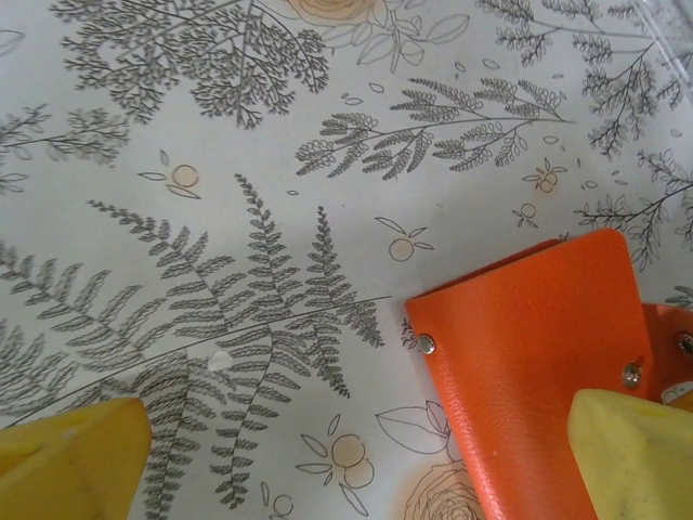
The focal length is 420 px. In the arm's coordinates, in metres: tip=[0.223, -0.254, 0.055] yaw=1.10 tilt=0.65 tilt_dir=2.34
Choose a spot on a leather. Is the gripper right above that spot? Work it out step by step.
Leather: pixel (545, 324)
Spot straight below the gripper: (326, 390)
Gap right in the picture ≈ 0.066 m
Gap up in the picture ≈ 0.019 m
Picture right, in the arm's axes = (cos(yaw), sin(yaw)) = (cos(1.10), sin(1.10)) = (0.454, 0.891)
Picture up, in the arm's axes = (-sin(yaw), cos(yaw)) = (-0.891, 0.454)
Move = gap right · picture right + gap up · picture up = 0.066 · (0.454, 0.891) + 0.019 · (-0.891, 0.454) = (0.013, 0.067) m
Goal = tip + move = (0.223, -0.254) + (0.013, 0.067) = (0.236, -0.187) m
Length of the move = √(0.013² + 0.067²) = 0.068 m
Lined up (within 0.02 m)? 0.068 ≥ 0.02, so no
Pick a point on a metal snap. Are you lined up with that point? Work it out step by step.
Metal snap: pixel (427, 343)
Spot straight below the gripper: (326, 390)
Gap right in the picture ≈ 0.030 m
Gap up in the picture ≈ 0.013 m
Picture right, in the arm's axes = (cos(yaw), sin(yaw)) = (cos(1.10), sin(1.10)) = (0.454, 0.891)
Picture up, in the arm's axes = (-sin(yaw), cos(yaw)) = (-0.891, 0.454)
Move = gap right · picture right + gap up · picture up = 0.030 · (0.454, 0.891) + 0.013 · (-0.891, 0.454) = (0.002, 0.033) m
Goal = tip + move = (0.223, -0.254) + (0.002, 0.033) = (0.225, -0.221) m
Length of the move = √(0.002² + 0.033²) = 0.033 m
Lined up (within 0.02 m)? 0.033 ≥ 0.02, so no
